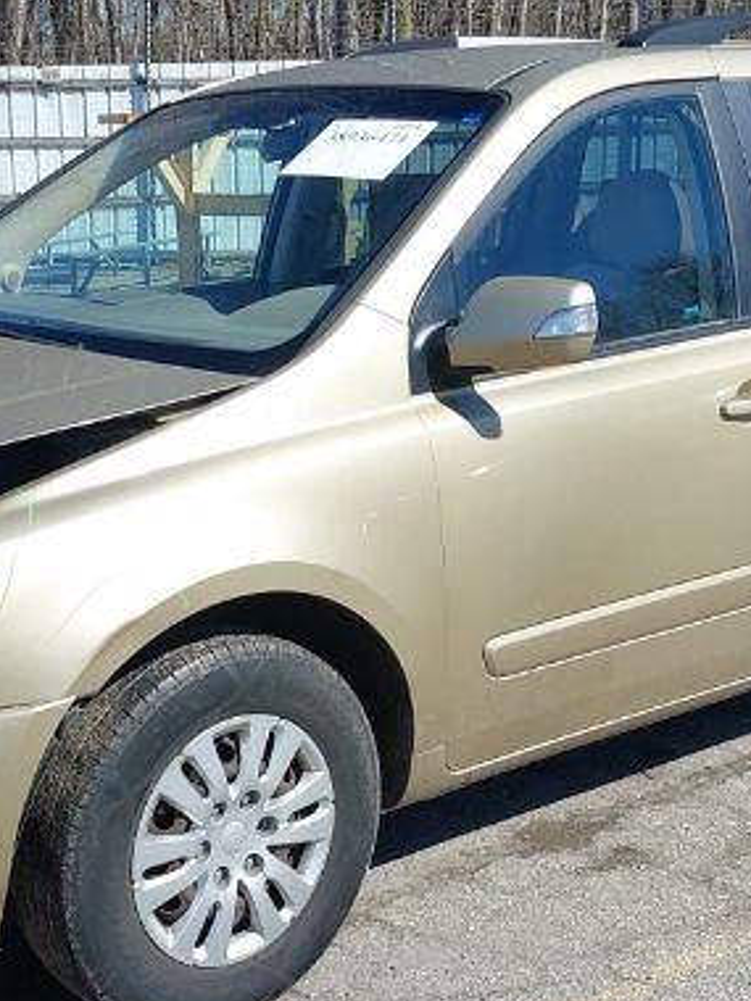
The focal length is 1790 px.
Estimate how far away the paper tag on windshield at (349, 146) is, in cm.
405.5
